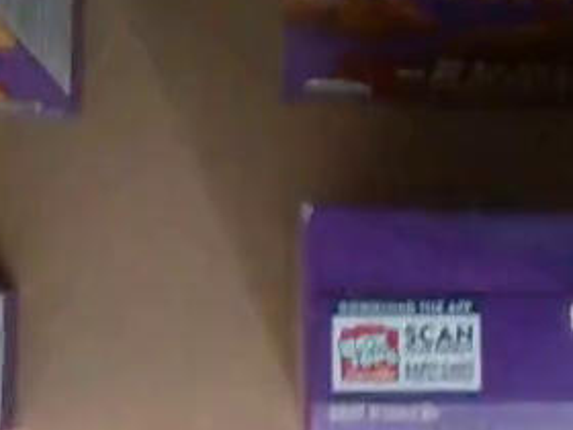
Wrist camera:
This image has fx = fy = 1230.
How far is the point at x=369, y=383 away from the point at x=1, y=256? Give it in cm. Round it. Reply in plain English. A string stretched from the point at x=369, y=383 to the point at x=1, y=256 would measure 23 centimeters.
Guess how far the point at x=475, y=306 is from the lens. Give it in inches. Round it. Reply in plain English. The point at x=475, y=306 has a depth from the camera of 8 inches.
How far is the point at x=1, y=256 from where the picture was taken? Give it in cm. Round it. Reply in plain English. The distance from the camera to the point at x=1, y=256 is 41 centimeters.
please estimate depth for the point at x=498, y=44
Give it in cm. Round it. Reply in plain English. The depth of the point at x=498, y=44 is 32 centimeters.
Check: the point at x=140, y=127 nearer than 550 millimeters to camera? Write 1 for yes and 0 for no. 1
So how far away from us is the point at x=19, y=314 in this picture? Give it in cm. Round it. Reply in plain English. From the lens, the point at x=19, y=314 is about 41 centimeters away.
